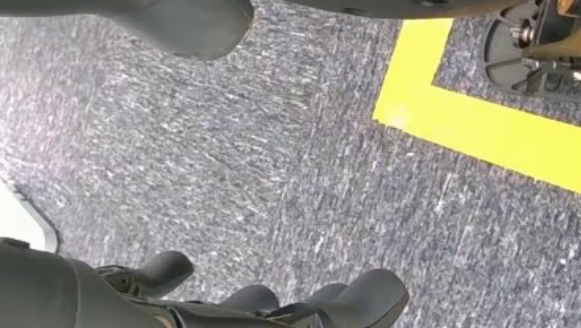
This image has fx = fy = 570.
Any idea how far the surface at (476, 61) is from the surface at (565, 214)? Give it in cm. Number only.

18.3

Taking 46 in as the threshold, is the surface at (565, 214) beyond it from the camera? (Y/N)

N

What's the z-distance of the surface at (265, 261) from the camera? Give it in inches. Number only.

31.0

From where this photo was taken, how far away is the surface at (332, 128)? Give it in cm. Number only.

73.6

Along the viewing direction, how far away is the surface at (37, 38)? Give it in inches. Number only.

48.4

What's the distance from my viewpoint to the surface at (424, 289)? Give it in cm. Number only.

64.7

